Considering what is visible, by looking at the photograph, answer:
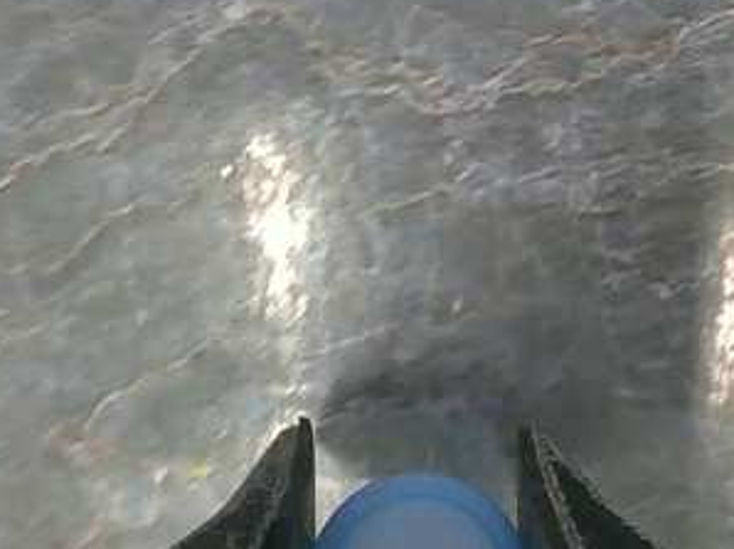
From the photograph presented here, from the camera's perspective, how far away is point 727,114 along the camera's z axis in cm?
13.5

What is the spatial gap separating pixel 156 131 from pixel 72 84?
0.016m

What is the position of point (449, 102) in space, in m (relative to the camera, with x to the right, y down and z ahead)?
(0.012, -0.026, 0.144)

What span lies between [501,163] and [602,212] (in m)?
0.017

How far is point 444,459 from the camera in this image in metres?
0.154

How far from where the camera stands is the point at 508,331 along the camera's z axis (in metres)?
0.148

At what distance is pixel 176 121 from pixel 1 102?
0.030m

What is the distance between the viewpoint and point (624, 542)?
3.79 inches

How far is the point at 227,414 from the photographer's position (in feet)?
0.531

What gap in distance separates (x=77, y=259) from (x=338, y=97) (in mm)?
52

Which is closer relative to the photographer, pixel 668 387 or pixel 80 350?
pixel 668 387

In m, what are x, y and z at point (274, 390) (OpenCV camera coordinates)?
(-0.015, 0.019, 0.159)

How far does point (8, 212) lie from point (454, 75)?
0.256ft

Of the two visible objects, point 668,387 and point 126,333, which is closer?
point 668,387

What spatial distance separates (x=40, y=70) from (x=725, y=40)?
0.347ft

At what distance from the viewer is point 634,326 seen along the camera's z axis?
14.3 cm

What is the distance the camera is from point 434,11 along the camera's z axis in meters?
0.143

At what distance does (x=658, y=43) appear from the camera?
136 millimetres

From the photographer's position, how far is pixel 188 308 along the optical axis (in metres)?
0.160

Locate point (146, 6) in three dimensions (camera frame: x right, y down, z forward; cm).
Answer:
(-3.4, -4.1, 15.3)

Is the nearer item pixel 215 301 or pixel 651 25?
pixel 651 25
